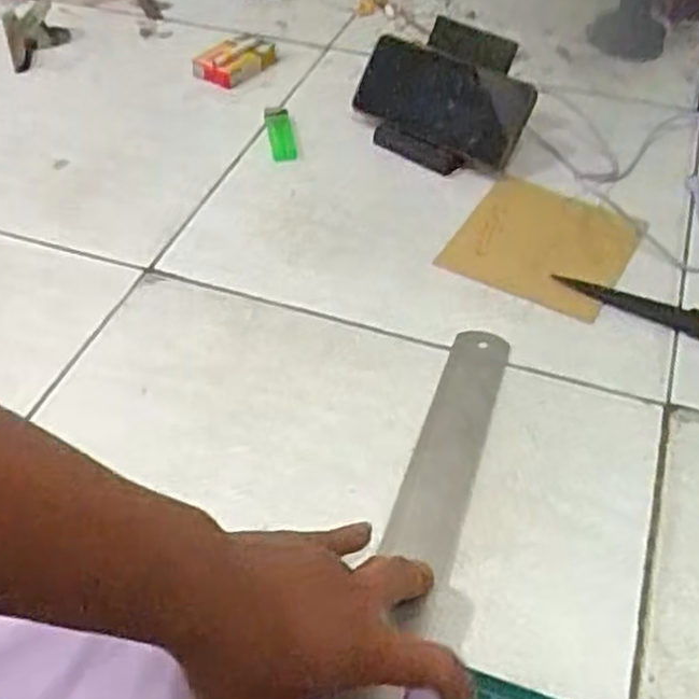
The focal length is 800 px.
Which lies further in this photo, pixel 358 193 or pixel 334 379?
pixel 358 193

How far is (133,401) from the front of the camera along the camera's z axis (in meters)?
0.543

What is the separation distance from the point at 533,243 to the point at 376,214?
0.439ft

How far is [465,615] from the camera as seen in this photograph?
0.444 m

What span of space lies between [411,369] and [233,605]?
0.266 m

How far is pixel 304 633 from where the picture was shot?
0.335m

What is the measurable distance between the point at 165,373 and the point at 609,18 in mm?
670

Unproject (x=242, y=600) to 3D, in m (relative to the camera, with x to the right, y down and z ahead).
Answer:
(-0.043, 0.100, 0.323)

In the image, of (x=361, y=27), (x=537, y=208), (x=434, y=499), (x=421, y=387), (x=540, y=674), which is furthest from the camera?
(x=361, y=27)

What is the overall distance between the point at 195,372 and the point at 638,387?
30.3cm

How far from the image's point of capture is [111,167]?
737 millimetres

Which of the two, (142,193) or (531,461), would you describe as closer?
(531,461)

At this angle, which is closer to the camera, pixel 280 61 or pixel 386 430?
pixel 386 430

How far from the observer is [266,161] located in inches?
28.55

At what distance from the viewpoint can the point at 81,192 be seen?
715mm

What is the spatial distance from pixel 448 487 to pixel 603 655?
121 millimetres

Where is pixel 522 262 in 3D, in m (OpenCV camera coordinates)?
(0.137, -0.069, 0.635)

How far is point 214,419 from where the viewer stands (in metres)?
0.528

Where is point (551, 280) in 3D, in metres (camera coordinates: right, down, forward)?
(0.157, -0.054, 0.626)

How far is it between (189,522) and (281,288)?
0.322 meters

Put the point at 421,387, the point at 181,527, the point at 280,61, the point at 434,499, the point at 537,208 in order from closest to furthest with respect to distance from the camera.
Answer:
the point at 181,527, the point at 434,499, the point at 421,387, the point at 537,208, the point at 280,61

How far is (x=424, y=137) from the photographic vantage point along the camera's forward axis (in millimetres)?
739

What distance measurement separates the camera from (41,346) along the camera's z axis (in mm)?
576
